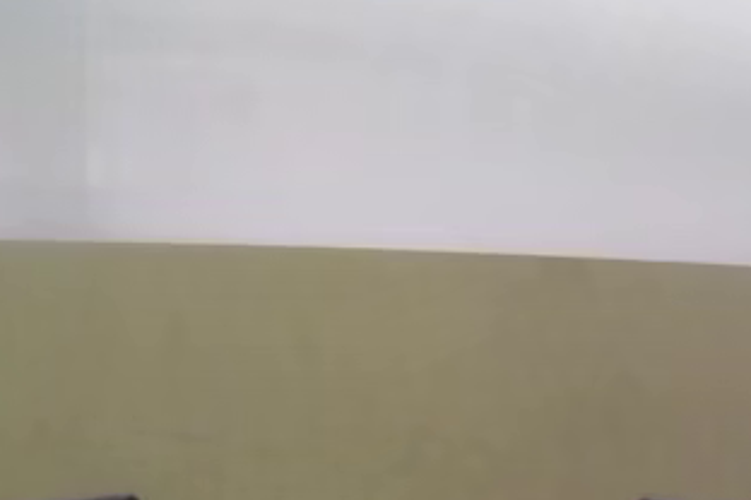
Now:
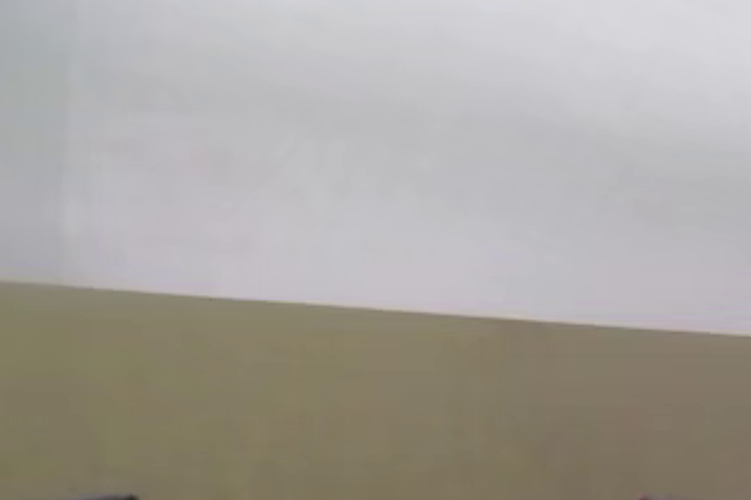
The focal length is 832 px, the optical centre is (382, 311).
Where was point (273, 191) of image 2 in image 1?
[298, 134]
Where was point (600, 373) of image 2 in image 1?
[638, 311]
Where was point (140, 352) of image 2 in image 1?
[170, 308]
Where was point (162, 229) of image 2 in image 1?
[186, 178]
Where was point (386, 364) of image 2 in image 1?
[421, 309]
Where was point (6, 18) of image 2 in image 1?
out of view
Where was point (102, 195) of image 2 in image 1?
[123, 147]
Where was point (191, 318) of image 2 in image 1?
[220, 270]
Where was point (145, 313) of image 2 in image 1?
[173, 268]
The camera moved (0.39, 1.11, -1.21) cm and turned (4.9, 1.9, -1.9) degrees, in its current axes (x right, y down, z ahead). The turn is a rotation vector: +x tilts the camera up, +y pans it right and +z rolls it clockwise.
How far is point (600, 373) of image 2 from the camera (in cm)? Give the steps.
In image 1: (638, 311)
Lens distortion: too large to triangulate
Depth by eye ≈ 63.7 cm
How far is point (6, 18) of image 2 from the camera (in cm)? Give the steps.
In image 1: out of view, so can't triangulate
Depth by eye ≈ 53.1 cm
